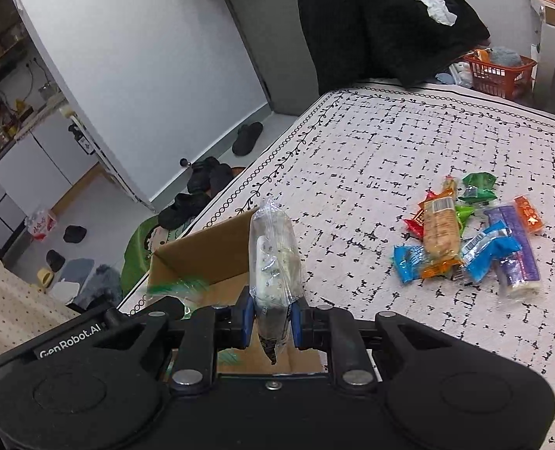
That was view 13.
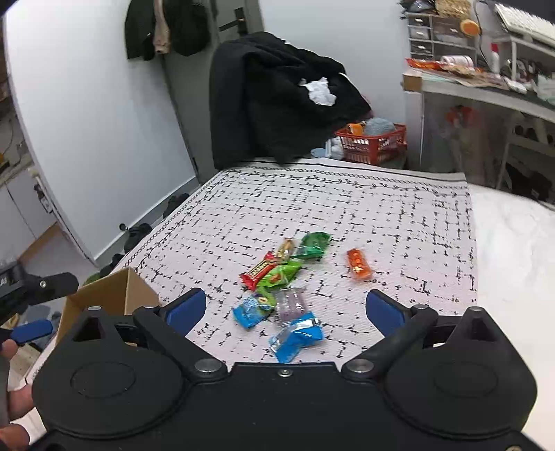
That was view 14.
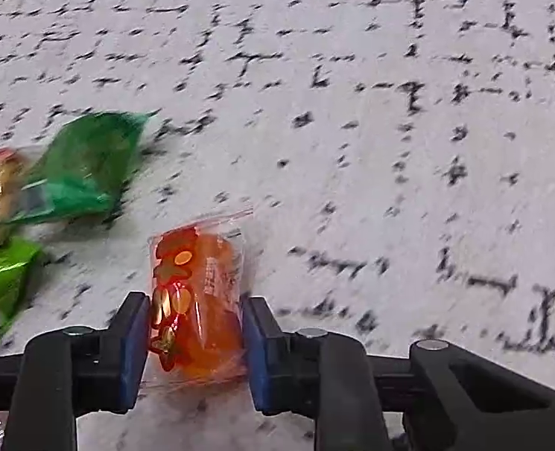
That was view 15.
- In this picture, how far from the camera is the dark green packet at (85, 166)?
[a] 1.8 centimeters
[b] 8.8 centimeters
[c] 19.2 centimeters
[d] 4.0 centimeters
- [c]
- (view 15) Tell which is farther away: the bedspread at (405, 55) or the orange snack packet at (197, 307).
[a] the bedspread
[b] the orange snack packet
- [a]
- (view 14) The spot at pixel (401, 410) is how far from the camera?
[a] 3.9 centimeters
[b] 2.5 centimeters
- [a]
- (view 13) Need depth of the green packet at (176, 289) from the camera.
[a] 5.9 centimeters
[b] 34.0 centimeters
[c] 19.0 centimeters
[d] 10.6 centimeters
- [b]
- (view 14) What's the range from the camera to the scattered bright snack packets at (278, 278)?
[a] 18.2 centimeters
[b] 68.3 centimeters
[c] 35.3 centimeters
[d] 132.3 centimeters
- [c]
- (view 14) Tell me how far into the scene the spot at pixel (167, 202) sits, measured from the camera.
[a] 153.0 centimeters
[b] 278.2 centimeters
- [a]
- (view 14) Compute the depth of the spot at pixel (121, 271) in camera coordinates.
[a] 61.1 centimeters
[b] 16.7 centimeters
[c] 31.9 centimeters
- [c]
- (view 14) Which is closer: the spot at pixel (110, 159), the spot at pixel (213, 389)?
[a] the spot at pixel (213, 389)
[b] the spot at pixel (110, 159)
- [a]
